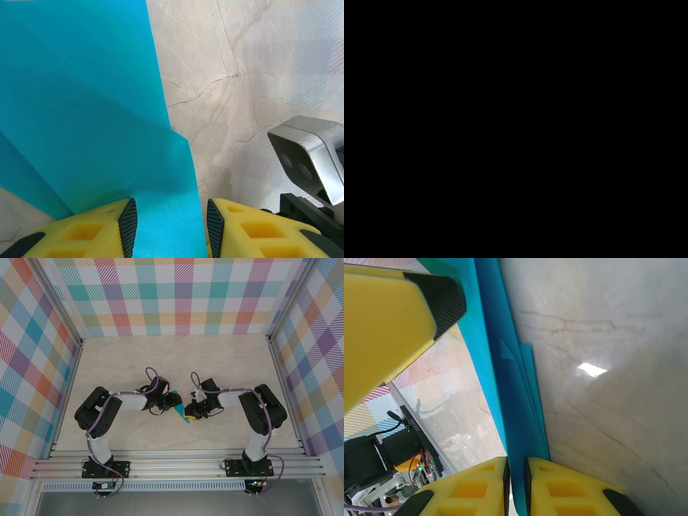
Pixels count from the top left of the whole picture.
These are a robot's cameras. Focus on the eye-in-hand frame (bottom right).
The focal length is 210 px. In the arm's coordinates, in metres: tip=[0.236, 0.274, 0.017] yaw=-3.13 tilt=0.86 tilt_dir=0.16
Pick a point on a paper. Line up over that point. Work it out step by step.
Paper: pixel (506, 398)
Spot straight below the gripper: (516, 467)
Gap right in the picture ≈ -0.008 m
Gap up in the picture ≈ 0.033 m
Picture right, in the arm's axes = (cos(yaw), sin(yaw)) = (cos(-3.13), sin(-3.13)) = (-1.000, -0.012)
Picture up, in the arm's axes = (-sin(yaw), cos(yaw)) = (0.012, -1.000)
Move = gap right × picture right + gap up × picture up = -0.008 × (-1.000, -0.012) + 0.033 × (0.012, -1.000) = (0.008, -0.033) m
Goal = tip + move = (0.236, 0.274) + (0.008, -0.033) = (0.244, 0.241) m
Distance to move = √(0.008² + (-0.033)²) = 0.034 m
Lined up to begin with (within 0.02 m)? 0.034 ≥ 0.02, so no
